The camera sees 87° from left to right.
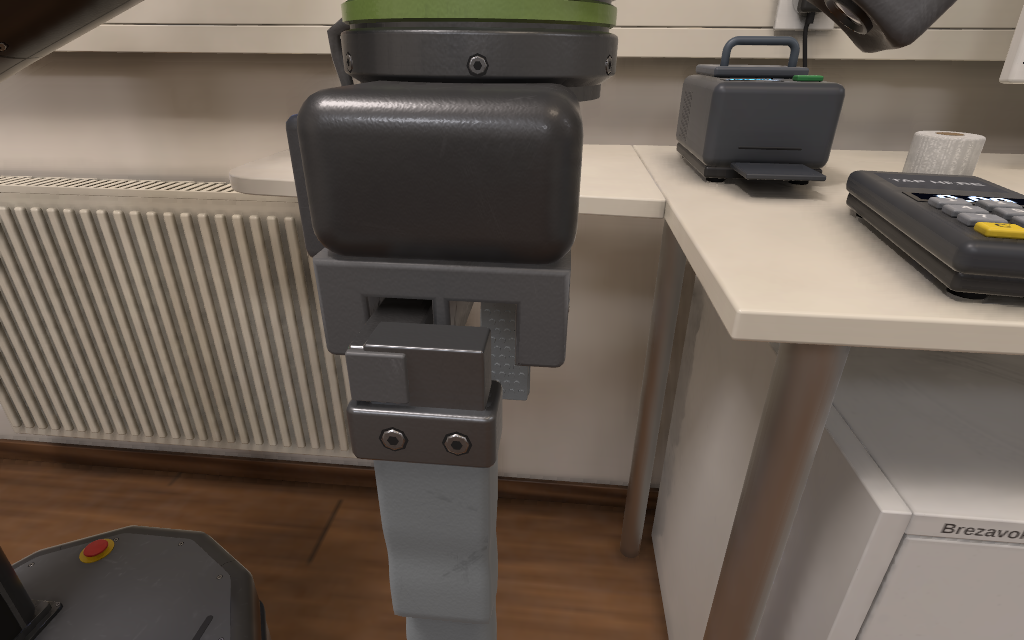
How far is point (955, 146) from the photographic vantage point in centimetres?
57.2

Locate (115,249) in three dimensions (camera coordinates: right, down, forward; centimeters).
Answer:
(-76.2, -13.6, 104.3)

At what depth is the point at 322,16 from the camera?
2.817 feet

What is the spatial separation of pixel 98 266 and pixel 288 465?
2.042ft

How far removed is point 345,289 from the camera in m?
0.099

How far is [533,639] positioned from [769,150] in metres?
0.942

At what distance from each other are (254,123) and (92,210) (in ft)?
1.137

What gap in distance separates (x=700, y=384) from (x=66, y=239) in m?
1.212

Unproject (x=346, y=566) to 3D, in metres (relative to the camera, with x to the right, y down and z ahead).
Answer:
(-0.360, 0.536, 1.180)

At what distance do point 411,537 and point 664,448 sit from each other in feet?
4.078

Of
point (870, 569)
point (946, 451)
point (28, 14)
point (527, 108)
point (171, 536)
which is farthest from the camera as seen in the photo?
point (171, 536)

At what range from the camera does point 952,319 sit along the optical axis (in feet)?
1.042

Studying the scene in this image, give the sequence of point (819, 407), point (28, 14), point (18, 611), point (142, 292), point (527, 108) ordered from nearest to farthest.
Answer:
1. point (527, 108)
2. point (28, 14)
3. point (819, 407)
4. point (18, 611)
5. point (142, 292)

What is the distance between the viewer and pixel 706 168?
63.1 centimetres

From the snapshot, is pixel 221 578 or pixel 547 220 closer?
pixel 547 220

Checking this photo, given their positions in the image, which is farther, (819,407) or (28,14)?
(819,407)

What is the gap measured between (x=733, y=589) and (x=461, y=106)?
1.767 feet

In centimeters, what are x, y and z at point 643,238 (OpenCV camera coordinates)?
(25.4, -15.7, 104.6)

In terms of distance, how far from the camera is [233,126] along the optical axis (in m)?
1.028

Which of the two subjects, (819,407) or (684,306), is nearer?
(819,407)

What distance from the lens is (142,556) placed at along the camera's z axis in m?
0.889

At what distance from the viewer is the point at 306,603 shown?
110.0 centimetres

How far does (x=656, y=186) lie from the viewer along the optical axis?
622mm
